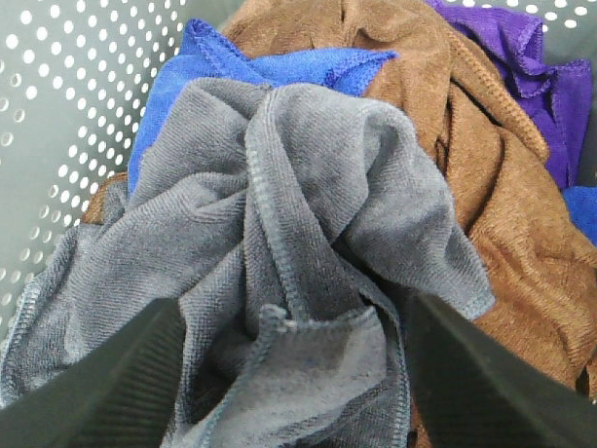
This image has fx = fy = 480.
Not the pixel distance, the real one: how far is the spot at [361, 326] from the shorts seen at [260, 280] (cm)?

No shorts visible

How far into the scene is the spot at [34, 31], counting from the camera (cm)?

17.7

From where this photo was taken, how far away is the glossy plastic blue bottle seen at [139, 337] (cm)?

Not visible

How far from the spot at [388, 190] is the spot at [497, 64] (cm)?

13.3

